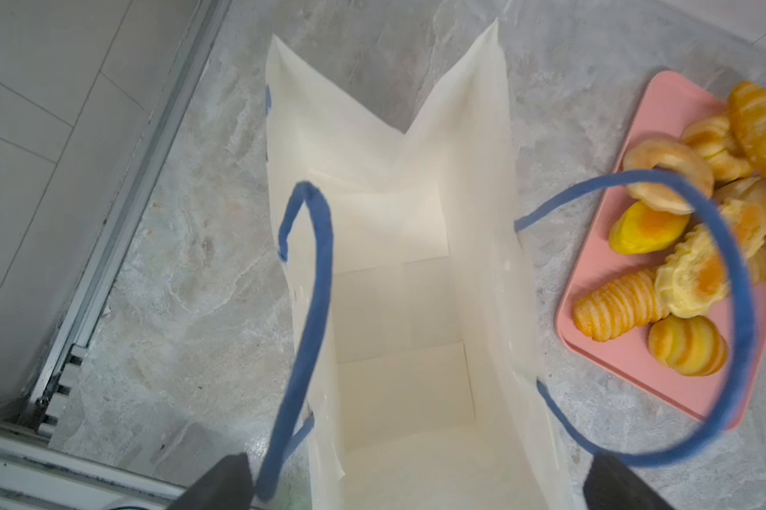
- the bread located at [622, 305] side relative to gripper (left/right): Right
- tool tip to the bread located at [622, 305] along axis: 31.0 centimetres
